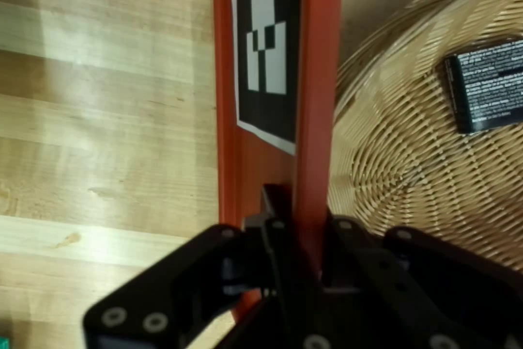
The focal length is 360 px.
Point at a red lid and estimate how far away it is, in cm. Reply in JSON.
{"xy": [313, 121], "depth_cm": 11.0}
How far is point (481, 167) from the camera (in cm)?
22.9
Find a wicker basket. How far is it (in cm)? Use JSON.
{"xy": [403, 180], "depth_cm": 23.1}
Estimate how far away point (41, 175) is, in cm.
23.1
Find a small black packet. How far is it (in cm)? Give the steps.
Position in the image: (495, 82)
Opposite edges: (488, 47), (505, 125)
Apparent size = sqrt((505 - 488)**2 + (125 - 47)**2) = 80 px
Real size ~ 4.6 cm
Depth = focal length * real size / apparent size = 360 * 4.6 / 80 = 20.7 cm
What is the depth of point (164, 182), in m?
0.24
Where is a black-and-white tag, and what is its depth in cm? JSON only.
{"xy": [269, 44], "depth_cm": 13.7}
